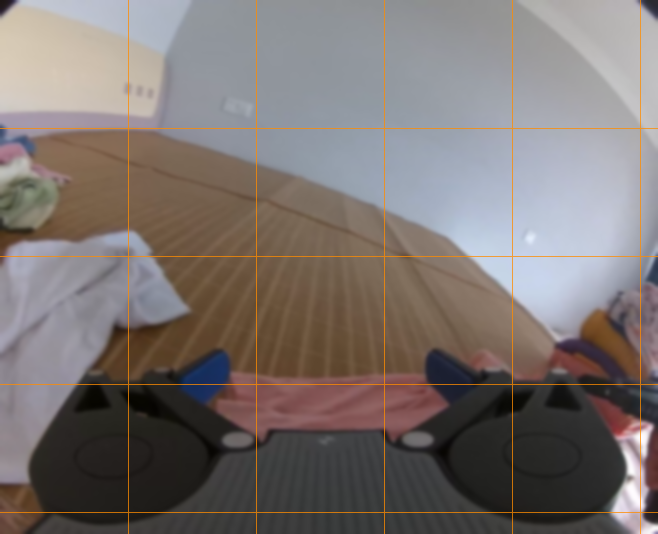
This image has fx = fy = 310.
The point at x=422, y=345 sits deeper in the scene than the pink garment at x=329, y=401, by 0.16 m.
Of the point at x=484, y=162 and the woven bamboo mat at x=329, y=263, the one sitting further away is the point at x=484, y=162.
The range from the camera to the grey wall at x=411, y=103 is 1.50 m.
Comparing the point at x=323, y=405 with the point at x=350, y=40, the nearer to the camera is the point at x=323, y=405.
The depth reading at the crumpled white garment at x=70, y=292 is 0.21 m.
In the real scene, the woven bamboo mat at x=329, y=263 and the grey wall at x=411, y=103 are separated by 1.41 m, point to point.
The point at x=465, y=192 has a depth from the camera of 1.67 m.
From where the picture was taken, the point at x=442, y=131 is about 1.55 m away.
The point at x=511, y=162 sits 1.58 m from the camera.
